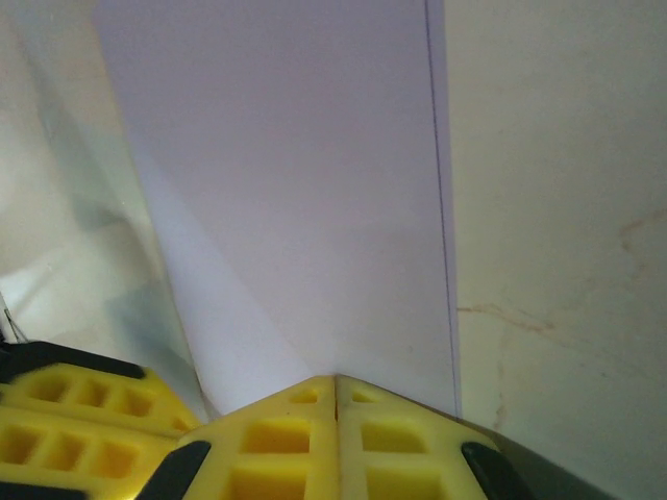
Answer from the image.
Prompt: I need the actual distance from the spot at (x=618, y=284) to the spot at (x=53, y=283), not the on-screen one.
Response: Roughly 33.2 centimeters.

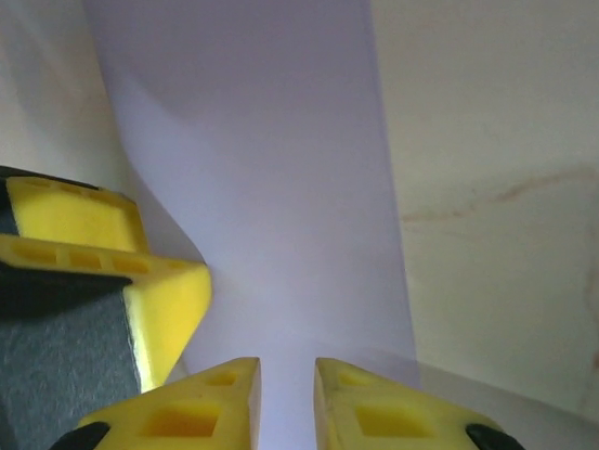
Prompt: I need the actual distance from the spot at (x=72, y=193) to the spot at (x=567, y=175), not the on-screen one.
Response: Roughly 16.0 centimeters.

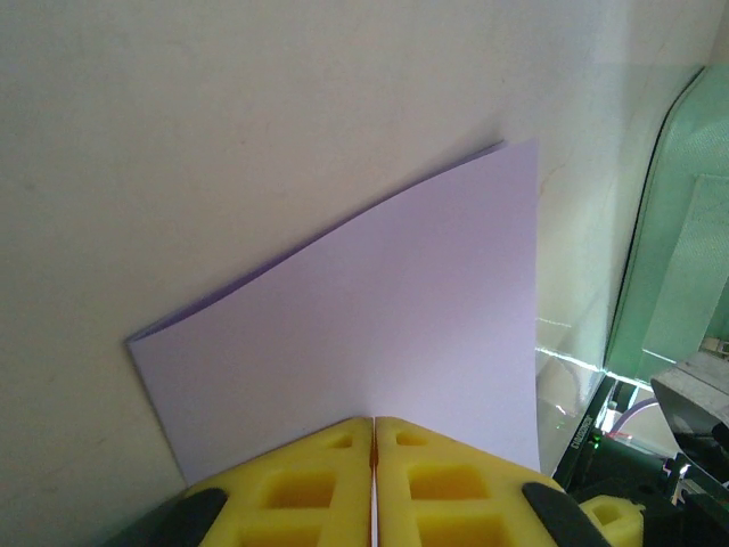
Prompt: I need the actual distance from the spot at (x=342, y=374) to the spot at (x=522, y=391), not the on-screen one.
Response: Roughly 11.8 centimeters.

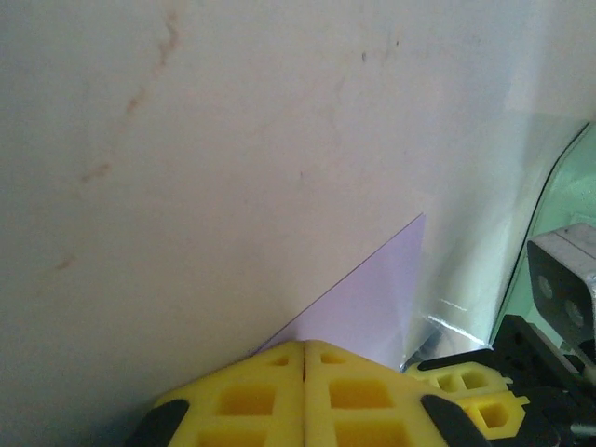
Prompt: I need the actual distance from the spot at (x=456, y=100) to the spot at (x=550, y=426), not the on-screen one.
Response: Roughly 12.5 centimeters.

